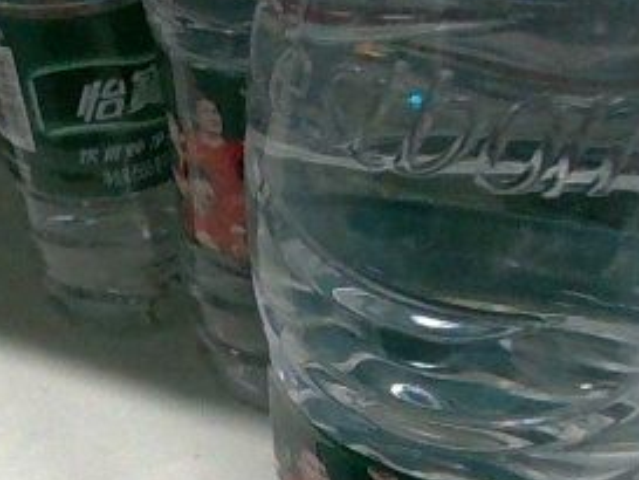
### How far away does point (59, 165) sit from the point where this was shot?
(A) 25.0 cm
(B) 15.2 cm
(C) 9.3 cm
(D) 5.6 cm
(A)

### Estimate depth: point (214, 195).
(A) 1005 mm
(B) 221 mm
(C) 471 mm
(B)

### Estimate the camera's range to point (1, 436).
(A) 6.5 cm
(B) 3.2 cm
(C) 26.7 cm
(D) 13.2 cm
(C)

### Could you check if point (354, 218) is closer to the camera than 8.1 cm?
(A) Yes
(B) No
(B)

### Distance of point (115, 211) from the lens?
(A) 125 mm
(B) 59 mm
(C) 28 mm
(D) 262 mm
(D)

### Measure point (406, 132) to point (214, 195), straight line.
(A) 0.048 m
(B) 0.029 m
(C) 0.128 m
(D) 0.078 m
(C)

